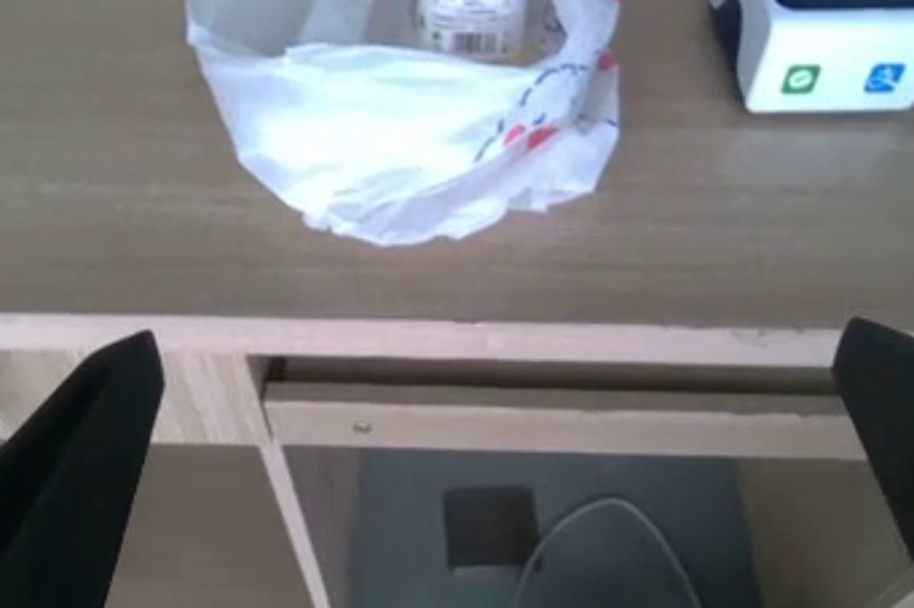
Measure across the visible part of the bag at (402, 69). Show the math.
True size ~ 21.1 cm
Edges: (202, 69), (615, 69)
Size in the image = 615 - 202 = 413 px
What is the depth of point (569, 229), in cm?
44.3
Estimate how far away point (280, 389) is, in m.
0.505
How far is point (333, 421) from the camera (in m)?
0.521
